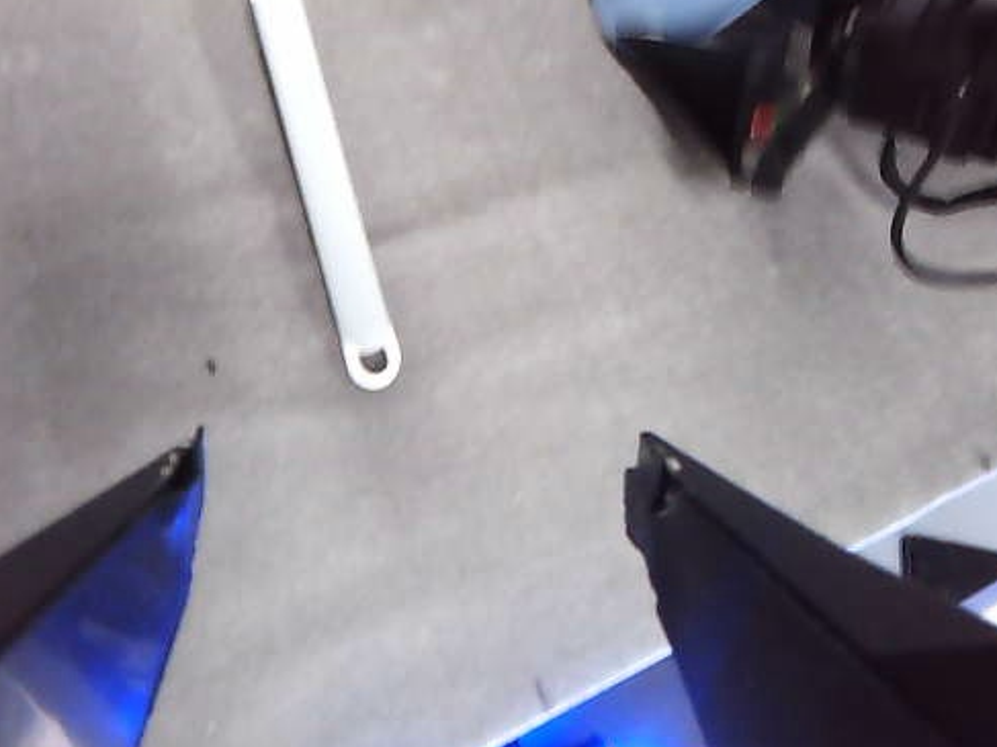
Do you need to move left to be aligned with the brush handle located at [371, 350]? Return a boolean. true
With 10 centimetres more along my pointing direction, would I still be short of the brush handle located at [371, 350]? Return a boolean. true
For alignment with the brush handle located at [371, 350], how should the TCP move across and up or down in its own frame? 1.8 centimetres to the left; 7.2 centimetres down
